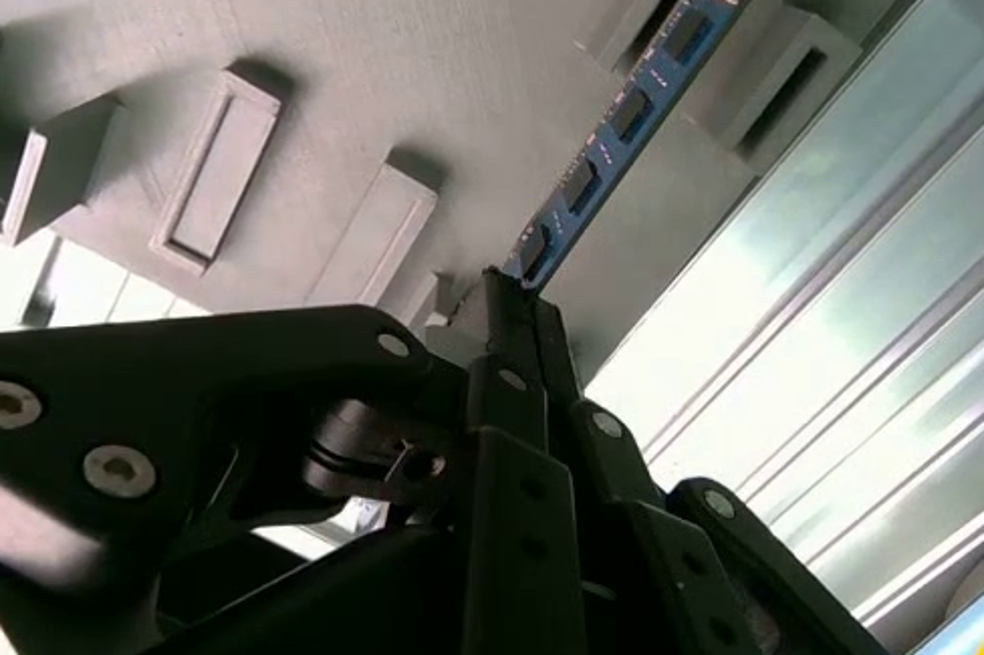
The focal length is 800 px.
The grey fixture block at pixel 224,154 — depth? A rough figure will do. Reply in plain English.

Relative to the camera, the grey fixture block at pixel 224,154 sits at a depth of 8 inches.

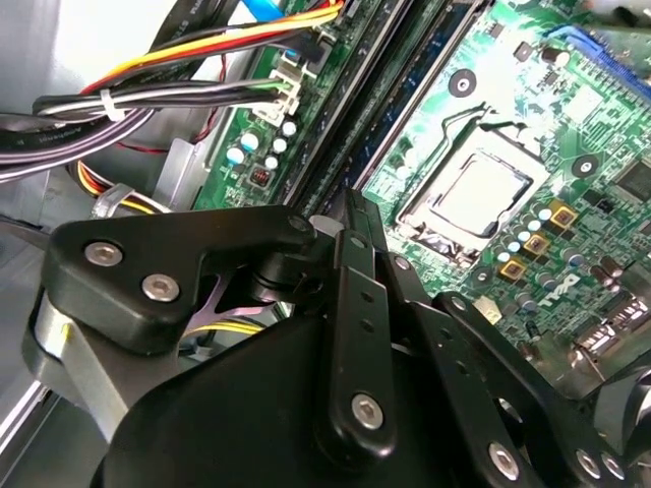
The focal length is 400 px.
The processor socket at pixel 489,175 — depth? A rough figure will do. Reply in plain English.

Relative to the camera, the processor socket at pixel 489,175 sits at a depth of 7 inches.

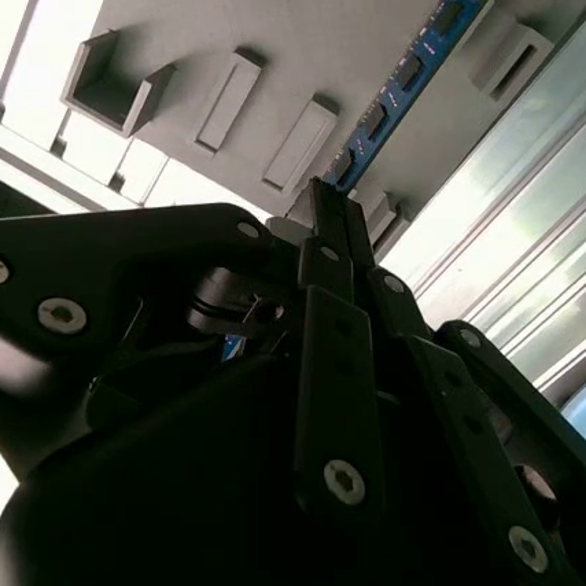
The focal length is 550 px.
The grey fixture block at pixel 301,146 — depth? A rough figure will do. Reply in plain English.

Relative to the camera, the grey fixture block at pixel 301,146 sits at a depth of 12 inches.

